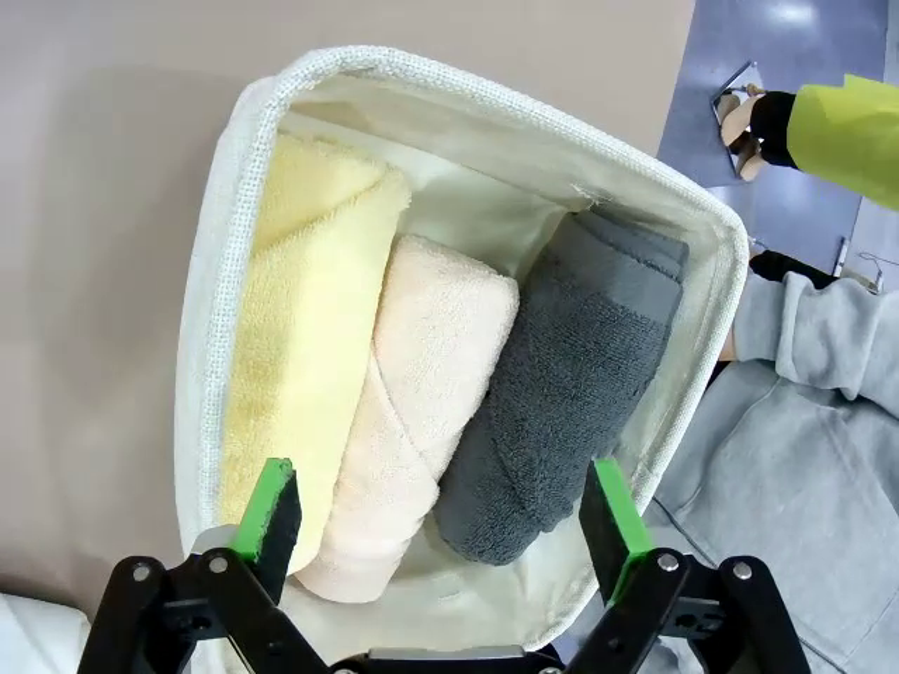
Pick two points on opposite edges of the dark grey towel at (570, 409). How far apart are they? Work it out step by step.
Physical size ≈ 7.2 cm
Edges: (491, 376), (619, 430)
Size in pixels = √((619 - 491)² + (430 - 376)²) = 139 px
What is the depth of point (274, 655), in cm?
6.9
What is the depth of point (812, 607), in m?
0.301
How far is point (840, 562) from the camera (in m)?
0.297
